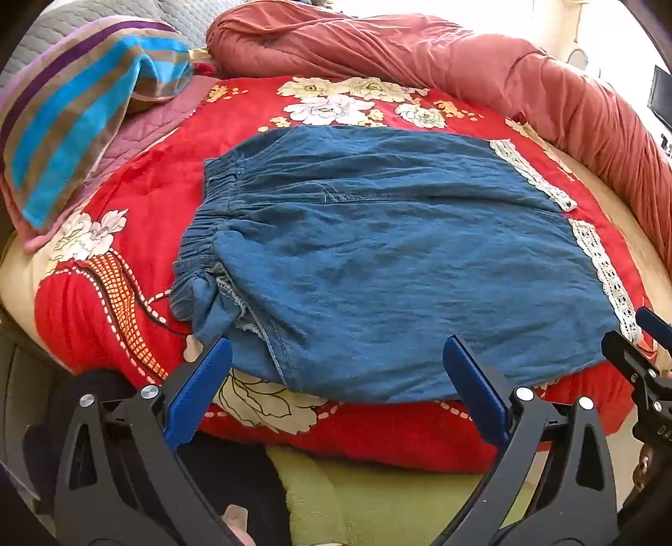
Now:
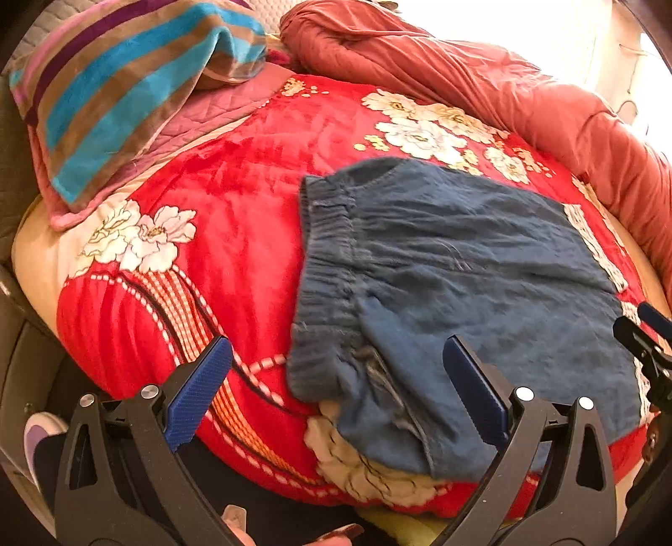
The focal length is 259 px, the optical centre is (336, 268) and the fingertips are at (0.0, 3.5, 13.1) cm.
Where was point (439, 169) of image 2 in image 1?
[331, 128]
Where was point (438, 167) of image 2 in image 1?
[330, 127]
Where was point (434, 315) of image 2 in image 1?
[296, 240]
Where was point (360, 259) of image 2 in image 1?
[234, 208]
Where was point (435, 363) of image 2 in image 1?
[290, 278]
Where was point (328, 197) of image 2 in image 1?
[221, 172]
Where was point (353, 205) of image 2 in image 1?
[241, 172]
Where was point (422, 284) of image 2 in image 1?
[287, 217]
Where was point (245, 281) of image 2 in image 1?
[153, 247]
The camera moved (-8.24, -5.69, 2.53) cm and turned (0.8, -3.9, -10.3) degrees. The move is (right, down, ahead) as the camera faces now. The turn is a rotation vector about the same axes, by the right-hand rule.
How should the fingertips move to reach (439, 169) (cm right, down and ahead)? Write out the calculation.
Match in image 1: (331, 128)
Lens distortion: too large to triangulate
Depth ≈ 29.3 cm
Right of the camera ≈ 13.2 cm
Down from the camera ≈ -12.6 cm
Offset = (right, down, depth) - fingertips = (13.2, -12.6, 29.3) - (0.0, 3.5, 13.1) = (13.2, -16.1, 16.2) cm
Between the fingers? no
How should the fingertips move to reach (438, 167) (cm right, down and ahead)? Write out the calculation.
Match in image 1: (330, 127)
Lens distortion: too large to triangulate
Depth ≈ 29.6 cm
Right of the camera ≈ 13.1 cm
Down from the camera ≈ -13.0 cm
Offset = (right, down, depth) - fingertips = (13.1, -13.0, 29.6) - (0.0, 3.5, 13.1) = (13.1, -16.5, 16.5) cm
Between the fingers? no
